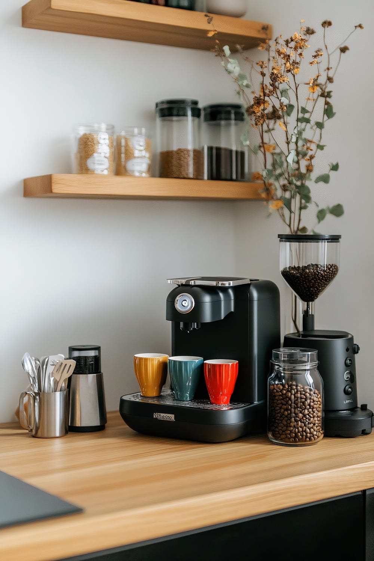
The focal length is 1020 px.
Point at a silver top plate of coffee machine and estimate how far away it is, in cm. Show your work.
Location: (210, 281)
Endpoints: (168, 281), (250, 281)
Apparent span = 250 - 168 = 82 px
Actual span: about 16.9 cm
Depth = focal length * actual span / apparent span = 1020 * 16.9 / 82 = 210.2 cm
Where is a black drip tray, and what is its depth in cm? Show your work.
Location: (191, 417)
Endpoints: (119, 411), (265, 423)
Apparent span = sqrt((265 - 119)^2 + (423 - 411)^2) = 146 px
Actual span: about 29.3 cm
Depth = focal length * actual span / apparent span = 1020 * 29.3 / 146 = 204.7 cm
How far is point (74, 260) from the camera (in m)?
2.349
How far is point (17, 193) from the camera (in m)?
2.266
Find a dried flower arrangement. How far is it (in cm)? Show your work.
Location: (287, 118)
Endpoints: (281, 36), (297, 233)
Apparent span = sqrt((297 - 281)^2 + (233 - 36)^2) = 198 px
Actual span: about 45.1 cm
Depth = focal length * actual span / apparent span = 1020 * 45.1 / 198 = 232.3 cm
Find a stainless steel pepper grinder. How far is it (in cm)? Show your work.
Location: (86, 390)
Endpoints: (85, 345), (87, 431)
Apparent span = sqrt((87 - 85)^2 + (431 - 345)^2) = 86 px
Actual span: about 18.3 cm
Depth = focal length * actual span / apparent span = 1020 * 18.3 / 86 = 217.0 cm
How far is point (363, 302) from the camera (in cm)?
225.0
